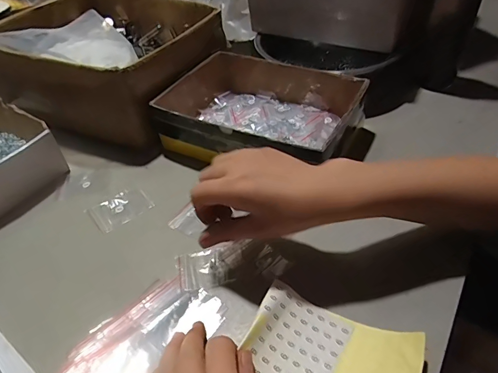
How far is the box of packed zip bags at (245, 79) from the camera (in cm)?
50.8
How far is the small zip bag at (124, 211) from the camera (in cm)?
45.4
